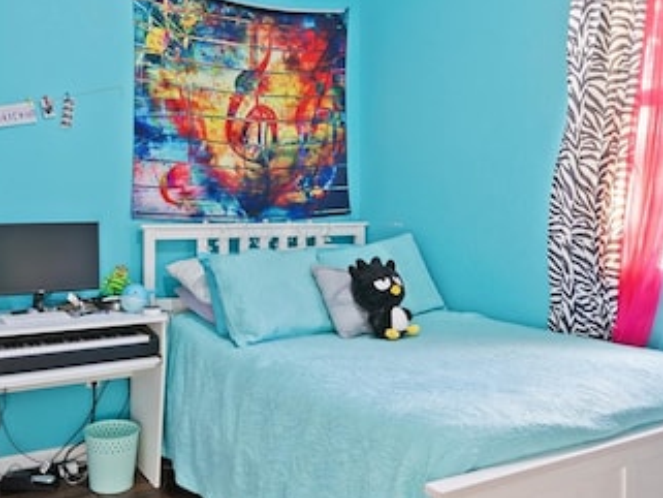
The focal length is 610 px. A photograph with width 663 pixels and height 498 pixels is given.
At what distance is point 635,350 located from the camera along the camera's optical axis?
2.50 meters

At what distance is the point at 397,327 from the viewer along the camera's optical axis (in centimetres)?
264

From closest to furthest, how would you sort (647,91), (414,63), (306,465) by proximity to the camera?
(306,465), (647,91), (414,63)

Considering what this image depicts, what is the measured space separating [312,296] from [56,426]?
1363 millimetres

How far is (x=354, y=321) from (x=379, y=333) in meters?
0.11

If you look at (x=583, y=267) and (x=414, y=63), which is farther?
(x=414, y=63)

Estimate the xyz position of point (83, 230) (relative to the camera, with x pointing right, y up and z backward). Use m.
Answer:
(-1.13, 0.08, -2.65)

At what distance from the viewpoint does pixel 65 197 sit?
107 inches

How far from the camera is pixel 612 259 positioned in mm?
2652

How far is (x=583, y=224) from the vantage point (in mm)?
2693

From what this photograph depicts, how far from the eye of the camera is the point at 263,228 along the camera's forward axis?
3320mm

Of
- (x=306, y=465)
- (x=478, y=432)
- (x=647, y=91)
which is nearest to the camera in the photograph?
(x=478, y=432)

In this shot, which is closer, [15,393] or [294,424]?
[294,424]

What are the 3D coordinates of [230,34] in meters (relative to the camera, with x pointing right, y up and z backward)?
(-0.55, 1.16, -3.21)

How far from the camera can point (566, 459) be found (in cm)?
174

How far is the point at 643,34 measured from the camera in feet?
8.14

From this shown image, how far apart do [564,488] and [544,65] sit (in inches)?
72.1

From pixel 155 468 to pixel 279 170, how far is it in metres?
1.67

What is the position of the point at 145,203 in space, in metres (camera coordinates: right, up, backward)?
(-0.94, 0.23, -2.97)

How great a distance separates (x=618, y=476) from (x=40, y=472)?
2.24 metres

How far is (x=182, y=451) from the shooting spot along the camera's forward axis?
2.59 meters

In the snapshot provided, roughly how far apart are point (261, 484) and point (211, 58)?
83.3 inches

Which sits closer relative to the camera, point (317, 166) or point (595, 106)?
point (595, 106)
